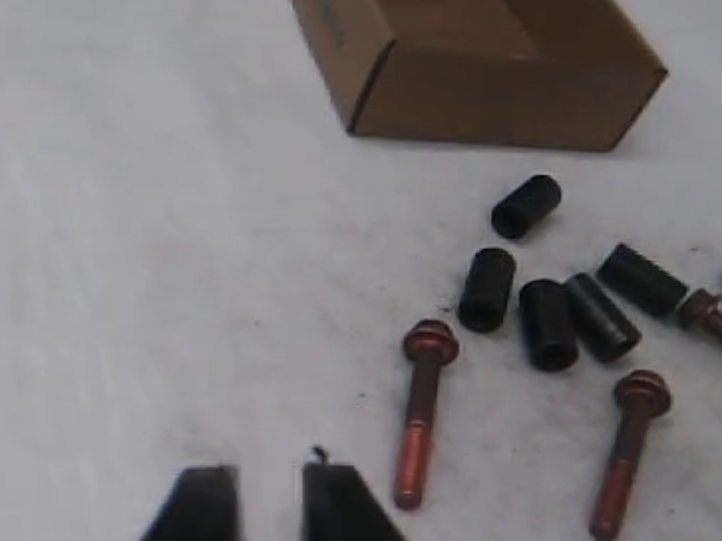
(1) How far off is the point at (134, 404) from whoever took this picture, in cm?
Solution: 30.4 centimeters.
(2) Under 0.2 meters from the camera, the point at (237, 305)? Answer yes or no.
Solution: No.
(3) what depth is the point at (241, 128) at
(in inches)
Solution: 16.8 inches.
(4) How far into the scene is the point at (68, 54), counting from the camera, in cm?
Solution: 42.0 centimeters.
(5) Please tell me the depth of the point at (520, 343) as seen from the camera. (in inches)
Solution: 15.4 inches.
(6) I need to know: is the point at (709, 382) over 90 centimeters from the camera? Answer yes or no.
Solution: No.
